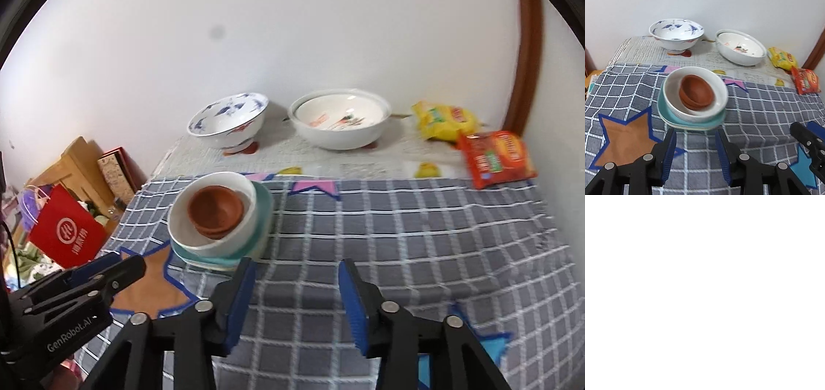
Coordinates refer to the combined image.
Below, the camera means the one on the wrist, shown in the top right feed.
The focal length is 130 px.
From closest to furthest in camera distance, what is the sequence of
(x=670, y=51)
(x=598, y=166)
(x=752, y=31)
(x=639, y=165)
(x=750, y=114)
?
(x=639, y=165) < (x=598, y=166) < (x=750, y=114) < (x=670, y=51) < (x=752, y=31)

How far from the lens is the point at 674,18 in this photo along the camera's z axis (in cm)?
43.6

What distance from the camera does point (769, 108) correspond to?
1.144 ft

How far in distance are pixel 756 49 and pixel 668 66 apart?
1.128ft

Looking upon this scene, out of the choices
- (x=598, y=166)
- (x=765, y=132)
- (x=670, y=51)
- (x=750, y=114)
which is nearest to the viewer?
(x=598, y=166)

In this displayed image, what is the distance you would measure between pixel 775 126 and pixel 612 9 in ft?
2.327

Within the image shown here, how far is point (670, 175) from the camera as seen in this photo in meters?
0.201

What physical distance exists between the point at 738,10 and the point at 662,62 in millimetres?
364

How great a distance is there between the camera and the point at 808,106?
1.297 ft

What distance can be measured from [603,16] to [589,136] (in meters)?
0.499

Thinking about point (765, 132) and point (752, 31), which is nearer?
point (765, 132)

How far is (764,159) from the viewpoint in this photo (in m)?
0.253

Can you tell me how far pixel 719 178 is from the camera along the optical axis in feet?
0.702

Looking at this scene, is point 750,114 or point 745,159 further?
point 750,114

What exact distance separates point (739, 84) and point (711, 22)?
0.285 m

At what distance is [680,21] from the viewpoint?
17.13 inches

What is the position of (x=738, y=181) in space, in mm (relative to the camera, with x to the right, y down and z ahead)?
(19, 47, 62)

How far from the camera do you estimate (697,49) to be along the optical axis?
1.513 ft

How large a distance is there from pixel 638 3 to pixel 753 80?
0.510 m

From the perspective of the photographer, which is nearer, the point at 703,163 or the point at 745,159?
the point at 745,159

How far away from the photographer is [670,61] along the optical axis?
1.277ft

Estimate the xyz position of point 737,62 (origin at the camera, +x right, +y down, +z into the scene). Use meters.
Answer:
(0.107, -0.115, 0.416)

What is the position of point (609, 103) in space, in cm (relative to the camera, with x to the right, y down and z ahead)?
(-22.3, 1.4, 24.9)
